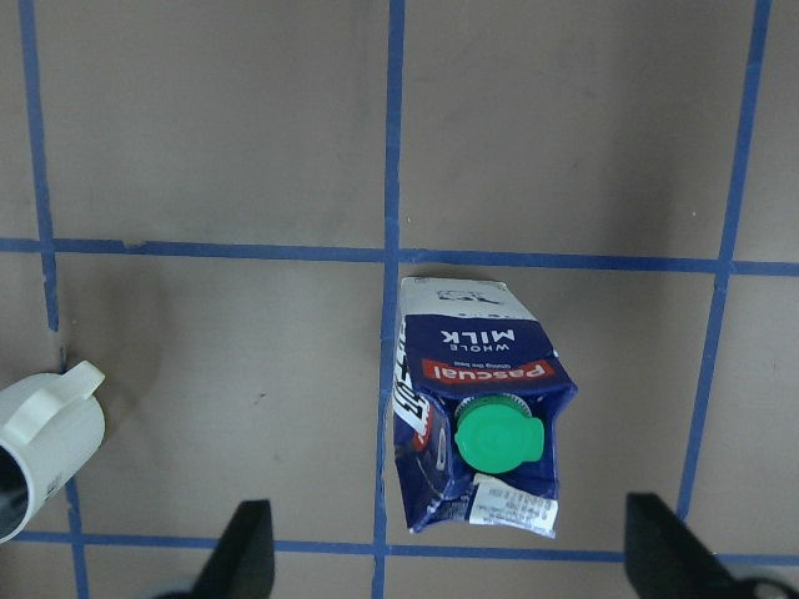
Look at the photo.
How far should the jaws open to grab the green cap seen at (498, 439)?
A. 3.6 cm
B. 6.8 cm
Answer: A
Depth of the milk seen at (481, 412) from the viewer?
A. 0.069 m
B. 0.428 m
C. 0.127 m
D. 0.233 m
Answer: D
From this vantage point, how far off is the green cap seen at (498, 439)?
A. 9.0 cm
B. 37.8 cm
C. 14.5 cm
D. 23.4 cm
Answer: D
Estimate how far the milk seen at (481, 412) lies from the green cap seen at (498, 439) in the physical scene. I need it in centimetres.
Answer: 1.4 cm
